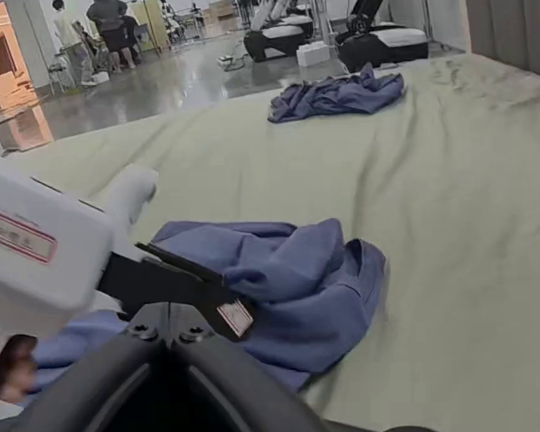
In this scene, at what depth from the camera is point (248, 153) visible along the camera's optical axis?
728 mm

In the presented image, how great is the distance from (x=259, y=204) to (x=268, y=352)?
297 millimetres

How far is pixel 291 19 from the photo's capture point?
402.6cm

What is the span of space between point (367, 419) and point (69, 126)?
157.26 inches

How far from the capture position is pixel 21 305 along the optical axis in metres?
0.174

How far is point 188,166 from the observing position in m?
0.720

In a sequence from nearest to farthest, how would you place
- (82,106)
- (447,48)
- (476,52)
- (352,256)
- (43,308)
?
(43,308)
(352,256)
(476,52)
(447,48)
(82,106)

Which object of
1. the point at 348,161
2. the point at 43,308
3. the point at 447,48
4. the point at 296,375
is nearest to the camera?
the point at 43,308

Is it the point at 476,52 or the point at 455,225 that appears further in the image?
the point at 476,52

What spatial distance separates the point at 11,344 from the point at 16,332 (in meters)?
0.015

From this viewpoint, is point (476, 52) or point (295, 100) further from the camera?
point (476, 52)

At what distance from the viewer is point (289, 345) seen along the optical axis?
299 millimetres

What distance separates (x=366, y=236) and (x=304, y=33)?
4.163 metres

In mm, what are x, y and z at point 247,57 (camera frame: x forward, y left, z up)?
(4237, 225, 1982)

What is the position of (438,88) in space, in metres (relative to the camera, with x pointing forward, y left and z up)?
(0.862, -0.464, 0.309)

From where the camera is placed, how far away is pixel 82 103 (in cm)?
432.1

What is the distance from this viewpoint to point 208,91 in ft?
10.899

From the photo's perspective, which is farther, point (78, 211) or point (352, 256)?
point (352, 256)

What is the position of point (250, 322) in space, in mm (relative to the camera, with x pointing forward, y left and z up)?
(277, 12, -83)

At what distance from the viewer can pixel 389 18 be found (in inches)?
153.56

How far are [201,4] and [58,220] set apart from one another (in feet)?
26.080

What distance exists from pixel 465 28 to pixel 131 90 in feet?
13.621

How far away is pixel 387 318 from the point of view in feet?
1.137
